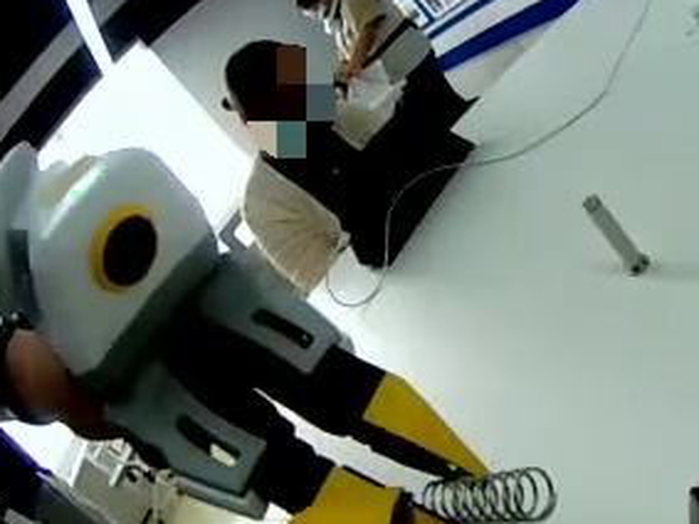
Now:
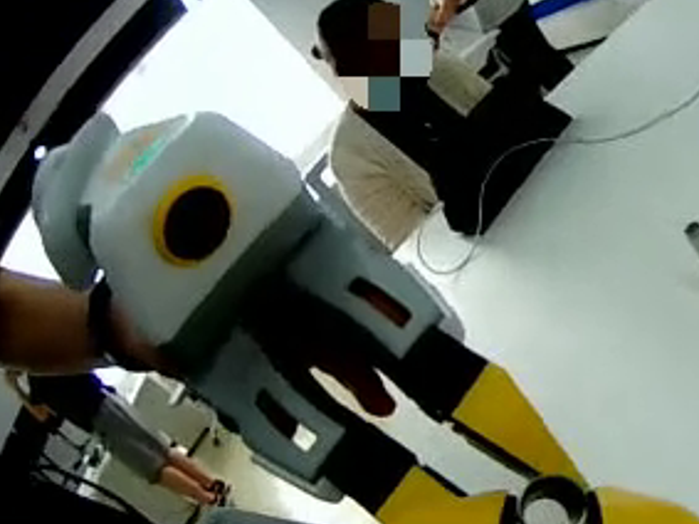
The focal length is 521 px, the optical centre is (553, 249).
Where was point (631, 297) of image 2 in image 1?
[538, 292]
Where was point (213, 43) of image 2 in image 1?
[128, 105]
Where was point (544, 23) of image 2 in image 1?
[451, 74]
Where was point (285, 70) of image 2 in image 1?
[197, 131]
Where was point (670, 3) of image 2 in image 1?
[567, 25]
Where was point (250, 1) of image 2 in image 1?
[163, 63]
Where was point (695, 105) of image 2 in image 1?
[593, 110]
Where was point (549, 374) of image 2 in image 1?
[461, 379]
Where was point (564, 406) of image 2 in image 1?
[478, 407]
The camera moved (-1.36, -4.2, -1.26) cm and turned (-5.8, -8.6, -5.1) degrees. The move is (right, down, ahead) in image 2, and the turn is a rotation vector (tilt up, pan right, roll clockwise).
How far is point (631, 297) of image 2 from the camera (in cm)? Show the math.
In image 1: (538, 292)
Lens distortion: small
Corrected for the turn = (538, 292) rotated by (5.8, 8.6, 5.1) degrees = (615, 241)
Parallax in y = 241 - 297 = -56 px
Pixels from centre = 241 - 249 = -8 px
Depth = (focal length × move down - pixels from centre × move ahead) / parallax = (521 × (-4.2) - (-8) × (-1.26)) / (-56) = (-2188.2 - 10.08) / (-56) = -2198.28 / (-56) = 39.3 cm
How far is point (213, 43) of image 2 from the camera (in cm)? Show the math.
In image 1: (128, 105)
Lens distortion: too large to triangulate
Estimated depth ≈ 334.8 cm
